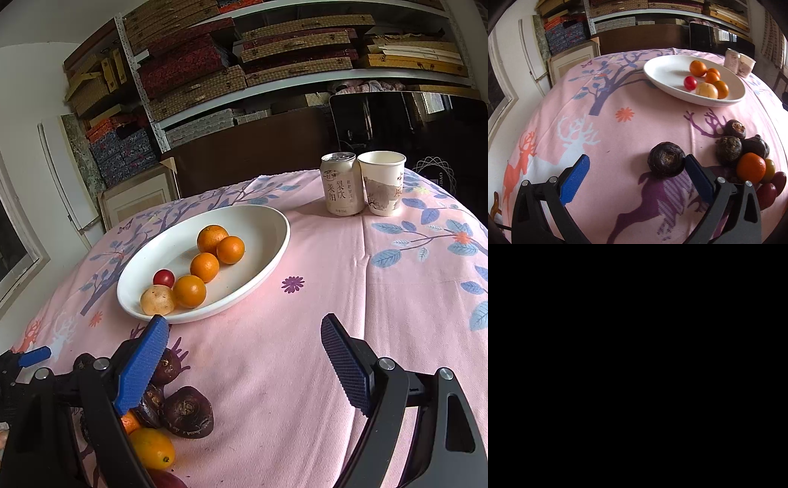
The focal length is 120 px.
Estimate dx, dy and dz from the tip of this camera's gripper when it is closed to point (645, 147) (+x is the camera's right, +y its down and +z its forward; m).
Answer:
(0.012, -0.004, 0.016)

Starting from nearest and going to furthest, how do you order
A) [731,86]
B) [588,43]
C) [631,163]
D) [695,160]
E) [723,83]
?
[695,160]
[631,163]
[723,83]
[731,86]
[588,43]

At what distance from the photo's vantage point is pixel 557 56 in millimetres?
862

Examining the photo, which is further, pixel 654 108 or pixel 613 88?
pixel 613 88

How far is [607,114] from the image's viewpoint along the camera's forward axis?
0.644ft

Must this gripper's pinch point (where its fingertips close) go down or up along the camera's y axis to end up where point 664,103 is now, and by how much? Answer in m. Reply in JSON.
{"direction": "up", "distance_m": 0.069}

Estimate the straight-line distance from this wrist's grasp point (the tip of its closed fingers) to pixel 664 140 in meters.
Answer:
0.044

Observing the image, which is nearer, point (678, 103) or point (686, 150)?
point (686, 150)

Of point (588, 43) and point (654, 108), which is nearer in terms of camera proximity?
point (654, 108)

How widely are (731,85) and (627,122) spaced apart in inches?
10.84

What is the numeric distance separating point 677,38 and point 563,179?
121.2 centimetres

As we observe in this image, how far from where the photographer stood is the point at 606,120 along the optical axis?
187 millimetres

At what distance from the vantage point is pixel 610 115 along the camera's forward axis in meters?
0.195

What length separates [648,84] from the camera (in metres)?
0.245

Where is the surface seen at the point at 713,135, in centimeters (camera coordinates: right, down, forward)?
(11.3, 1.9, 14.3)

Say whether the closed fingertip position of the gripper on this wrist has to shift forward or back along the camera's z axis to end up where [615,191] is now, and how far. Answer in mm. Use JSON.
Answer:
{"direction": "back", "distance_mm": 18}

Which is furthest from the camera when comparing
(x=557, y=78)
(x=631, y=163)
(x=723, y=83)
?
(x=557, y=78)

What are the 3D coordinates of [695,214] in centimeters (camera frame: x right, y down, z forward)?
(6.2, 9.7, 8.2)

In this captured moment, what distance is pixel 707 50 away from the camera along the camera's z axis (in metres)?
0.785

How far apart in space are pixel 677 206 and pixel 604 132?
0.460 feet

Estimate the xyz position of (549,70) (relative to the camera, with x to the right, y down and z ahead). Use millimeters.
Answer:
(-985, -596, 925)

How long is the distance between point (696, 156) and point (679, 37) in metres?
1.138

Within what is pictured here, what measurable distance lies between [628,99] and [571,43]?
128.0cm

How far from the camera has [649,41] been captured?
87.1cm

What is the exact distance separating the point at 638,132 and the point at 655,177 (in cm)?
6.8

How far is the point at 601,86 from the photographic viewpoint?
271mm

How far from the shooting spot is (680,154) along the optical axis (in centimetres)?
11.1
